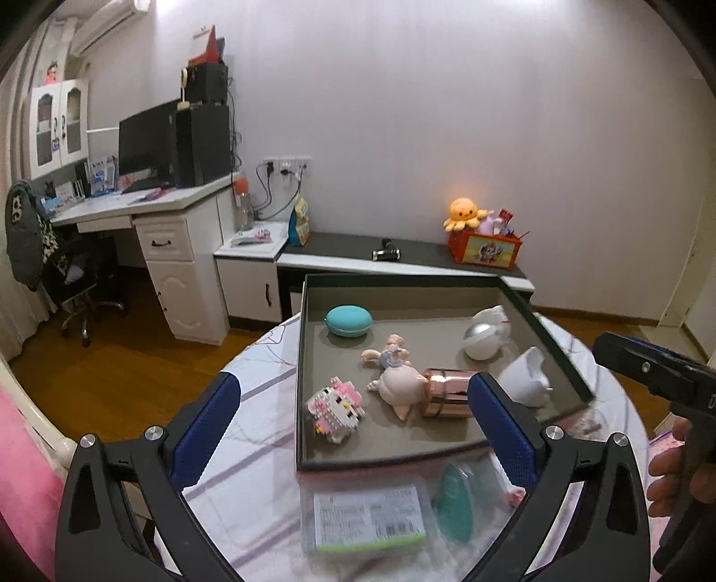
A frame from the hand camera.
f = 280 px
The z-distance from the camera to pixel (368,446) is 8.1 inches.
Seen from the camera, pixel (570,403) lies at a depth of 8.0 inches.
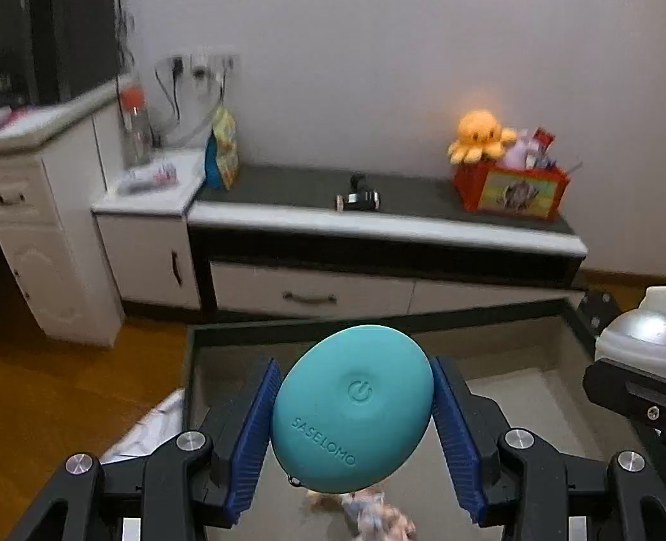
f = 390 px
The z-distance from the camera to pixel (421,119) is 45.6 inches.
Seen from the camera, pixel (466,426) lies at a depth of 3.1 inches.
